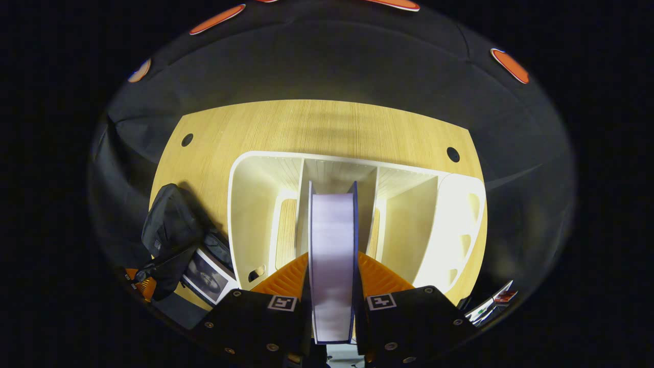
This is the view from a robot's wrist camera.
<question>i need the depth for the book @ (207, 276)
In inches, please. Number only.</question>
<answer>9.8</answer>
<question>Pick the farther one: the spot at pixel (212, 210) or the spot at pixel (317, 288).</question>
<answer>spot at pixel (212, 210)</answer>
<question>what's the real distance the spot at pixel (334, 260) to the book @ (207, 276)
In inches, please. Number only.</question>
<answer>14.5</answer>
